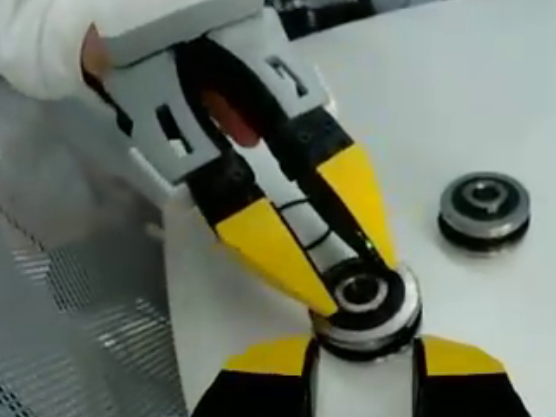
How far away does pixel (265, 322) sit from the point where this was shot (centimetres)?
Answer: About 15.7 cm.
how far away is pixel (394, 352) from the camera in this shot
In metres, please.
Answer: About 0.118 m.
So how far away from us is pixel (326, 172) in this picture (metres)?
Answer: About 0.129 m.
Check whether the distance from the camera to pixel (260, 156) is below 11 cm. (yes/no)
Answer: No.
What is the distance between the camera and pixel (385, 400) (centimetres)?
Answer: About 11.1 cm.
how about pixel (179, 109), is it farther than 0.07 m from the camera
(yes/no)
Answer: Yes.
